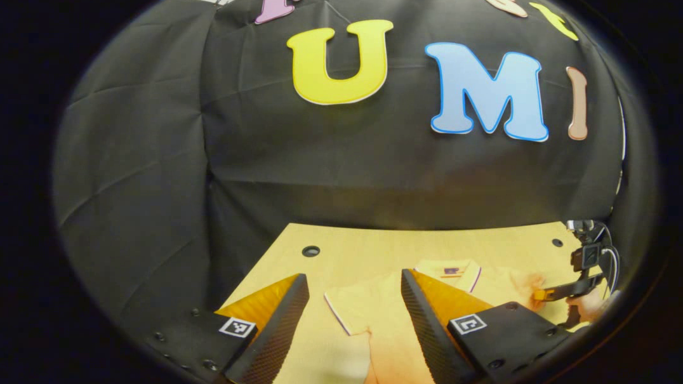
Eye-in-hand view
What's the z-distance of the spot at (x=387, y=221) from the camera? Measure in mm. Roughly 688 mm
What's the depth of the spot at (x=318, y=199) in this frame? Measure in mm. Roughly 718 mm
Who's farther from the camera here, the spot at (x=446, y=291) or the spot at (x=322, y=213)? The spot at (x=322, y=213)
The spot at (x=389, y=315) and the spot at (x=520, y=225): which of them is farther from the lens? The spot at (x=520, y=225)
From the viewpoint of this shot, is the spot at (x=294, y=185) under 900 mm away? (yes/no) Yes
